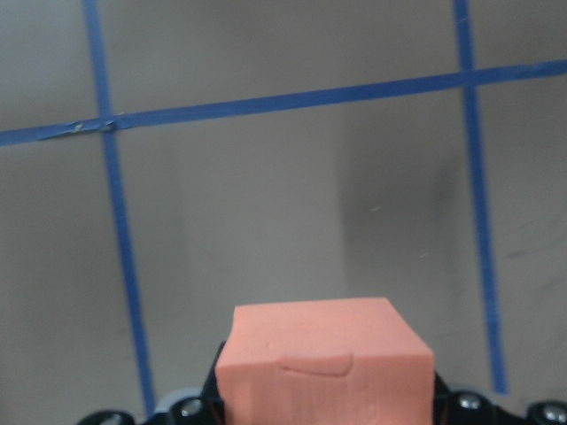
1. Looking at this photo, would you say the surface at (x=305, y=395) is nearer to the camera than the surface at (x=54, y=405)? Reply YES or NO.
YES
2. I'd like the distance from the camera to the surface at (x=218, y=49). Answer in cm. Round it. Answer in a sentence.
The surface at (x=218, y=49) has a depth from the camera of 27 cm.
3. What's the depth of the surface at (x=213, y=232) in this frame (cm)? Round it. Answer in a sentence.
From where the picture was taken, the surface at (x=213, y=232) is about 28 cm away.
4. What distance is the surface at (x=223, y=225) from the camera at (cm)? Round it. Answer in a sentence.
The photo places the surface at (x=223, y=225) at a depth of 28 cm.
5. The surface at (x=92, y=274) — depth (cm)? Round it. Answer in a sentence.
The z-distance from the camera to the surface at (x=92, y=274) is 29 cm.
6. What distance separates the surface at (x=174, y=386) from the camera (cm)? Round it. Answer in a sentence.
From where the picture was taken, the surface at (x=174, y=386) is about 29 cm away.
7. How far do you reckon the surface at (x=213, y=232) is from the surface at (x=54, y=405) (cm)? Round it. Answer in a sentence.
The straight-line distance between the surface at (x=213, y=232) and the surface at (x=54, y=405) is 18 cm.
